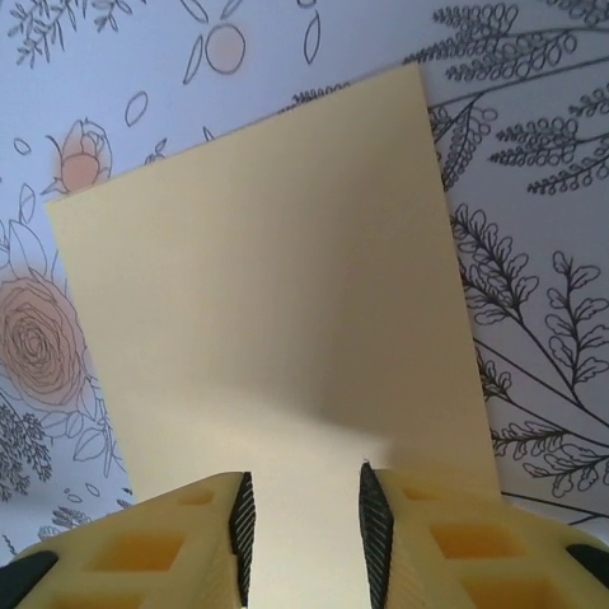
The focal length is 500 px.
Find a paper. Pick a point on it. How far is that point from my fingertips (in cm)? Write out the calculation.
Where the fingertips would meet: pixel (308, 492), depth ≈ 9.3 cm
Paper: pixel (266, 279), depth ≈ 10.6 cm
Forward = object depth − fingertip depth = 10.6 − 9.3 = 1.3 cm
Right of the fingertips ≈ -0.9 cm
Down from the fingertips ≈ -4.1 cm
Total distance = √(forward² + right² + down²) = √(1.3² + (-0.9)² + (-4.1)²) = 4.4 cm
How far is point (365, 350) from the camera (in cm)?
10.0
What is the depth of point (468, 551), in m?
0.072
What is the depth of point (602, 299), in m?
0.080
